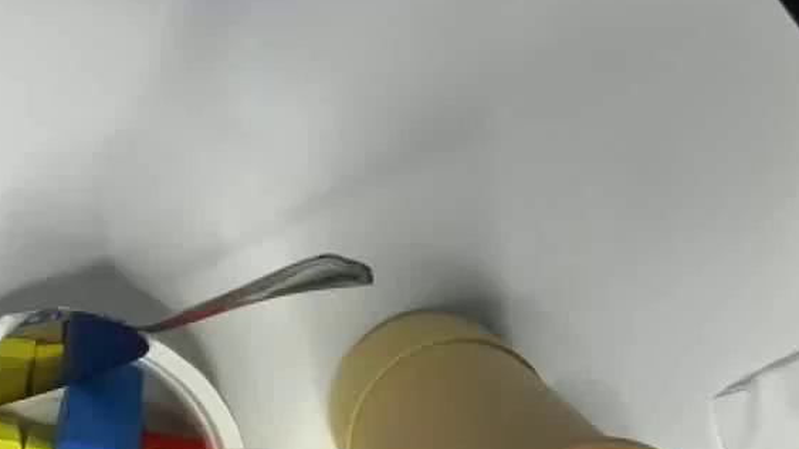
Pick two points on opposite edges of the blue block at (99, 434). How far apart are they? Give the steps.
True size ~ 3.1 cm
Edge pixels: (56, 428), (139, 440)
Apparent size = sqrt((139 - 56)**2 + (440 - 428)**2) = 84 px
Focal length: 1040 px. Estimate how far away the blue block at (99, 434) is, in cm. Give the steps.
Depth = focal length * true size / apparent size = 1040 * 3.1 / 84 = 38.4 cm
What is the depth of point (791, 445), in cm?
54.6
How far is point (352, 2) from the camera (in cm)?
43.2
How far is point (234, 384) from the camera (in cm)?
47.4
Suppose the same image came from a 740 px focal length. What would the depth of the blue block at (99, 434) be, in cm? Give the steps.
Depth = focal length * true size / apparent size = 740 * 3.1 / 84 = 27.3 cm
